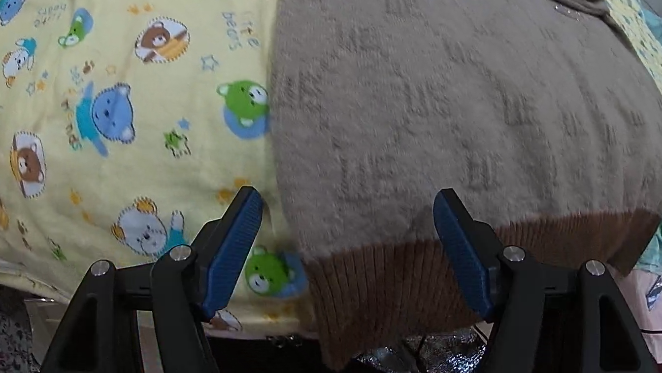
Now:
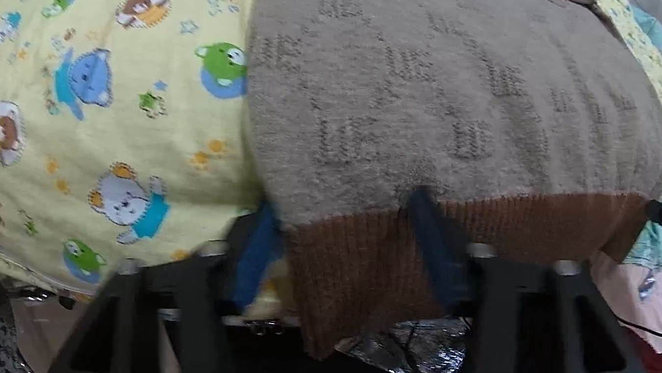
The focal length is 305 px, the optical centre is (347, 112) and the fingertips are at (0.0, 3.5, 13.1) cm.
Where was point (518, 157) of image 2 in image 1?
[528, 184]
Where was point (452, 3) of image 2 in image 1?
[468, 29]
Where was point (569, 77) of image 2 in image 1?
[581, 98]
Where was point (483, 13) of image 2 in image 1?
[499, 37]
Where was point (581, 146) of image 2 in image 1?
[590, 169]
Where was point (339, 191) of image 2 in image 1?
[359, 226]
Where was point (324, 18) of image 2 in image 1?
[344, 53]
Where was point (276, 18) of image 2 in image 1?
[296, 54]
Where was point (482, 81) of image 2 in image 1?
[497, 112]
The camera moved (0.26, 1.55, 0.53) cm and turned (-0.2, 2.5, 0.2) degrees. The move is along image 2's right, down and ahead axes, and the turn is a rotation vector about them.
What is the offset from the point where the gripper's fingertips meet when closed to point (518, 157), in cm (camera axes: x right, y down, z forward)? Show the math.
Match in image 1: (528, 184)
Lens distortion: too large to triangulate
Estimated depth: about 14.0 cm
Right of the camera: about 8.9 cm
Down from the camera: about 2.4 cm
From the fingertips = (right, down, depth) - fingertips = (8.9, 2.4, 14.0) - (0.0, 3.5, 13.1) = (8.9, -1.1, 0.9) cm
Between the fingers? no
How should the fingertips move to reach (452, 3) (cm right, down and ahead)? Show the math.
Match in image 1: (468, 29)
Lens distortion: too large to triangulate
Estimated depth: about 18.7 cm
Right of the camera: about 7.0 cm
Down from the camera: about -7.3 cm
From the fingertips = (right, down, depth) - fingertips = (7.0, -7.3, 18.7) - (0.0, 3.5, 13.1) = (7.0, -10.8, 5.6) cm
Between the fingers? no
